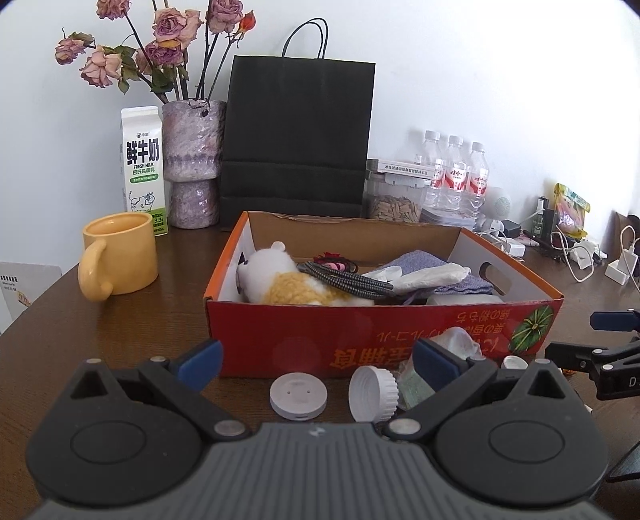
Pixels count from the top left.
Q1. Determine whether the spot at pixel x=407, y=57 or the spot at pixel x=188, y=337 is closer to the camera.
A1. spot at pixel x=188, y=337

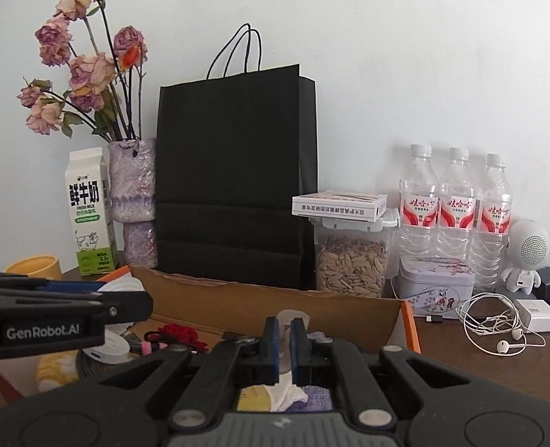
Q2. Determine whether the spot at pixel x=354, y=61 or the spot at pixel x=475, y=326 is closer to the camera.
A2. spot at pixel x=475, y=326

